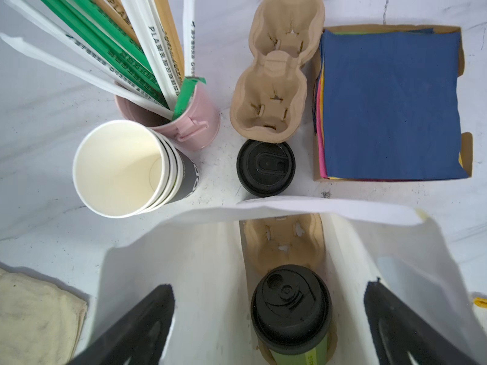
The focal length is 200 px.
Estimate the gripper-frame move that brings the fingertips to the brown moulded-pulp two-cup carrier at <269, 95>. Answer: Right: 0.1 cm; up: 5.2 cm; forward: 28.2 cm
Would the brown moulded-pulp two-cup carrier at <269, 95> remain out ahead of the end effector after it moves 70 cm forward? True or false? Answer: False
